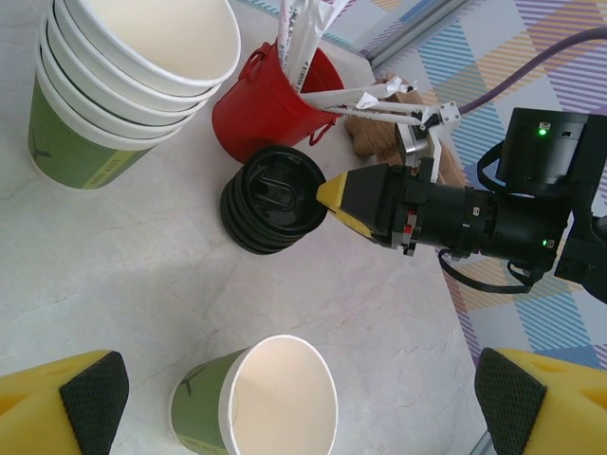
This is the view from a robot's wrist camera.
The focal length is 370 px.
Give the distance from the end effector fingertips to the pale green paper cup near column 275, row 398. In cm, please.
21.1

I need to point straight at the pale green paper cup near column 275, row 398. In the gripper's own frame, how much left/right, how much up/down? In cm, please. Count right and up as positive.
-1.8, -16.7

